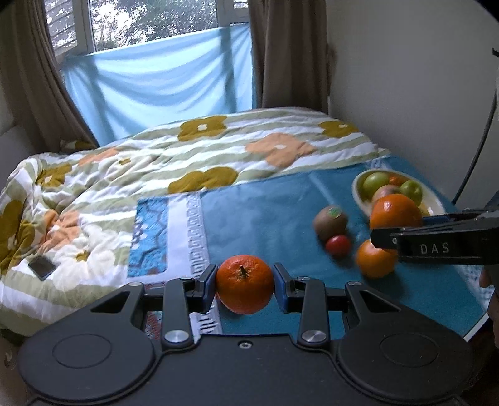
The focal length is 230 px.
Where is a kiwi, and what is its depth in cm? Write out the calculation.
Pixel: (330, 223)
Endpoints: (323, 208), (336, 235)
Apparent span = √((336 - 323)² + (235 - 208)²) = 30 px
Real span ≈ 4.6 cm
Distance from the camera = focal length × real span / apparent span = 230 × 4.6 / 30 = 35.3 cm
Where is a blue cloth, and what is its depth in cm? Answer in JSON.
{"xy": [125, 91], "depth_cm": 126.1}
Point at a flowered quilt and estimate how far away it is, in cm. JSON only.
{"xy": [68, 209], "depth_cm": 77.7}
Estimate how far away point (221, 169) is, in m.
0.864
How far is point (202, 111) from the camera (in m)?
1.530
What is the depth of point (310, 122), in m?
1.173
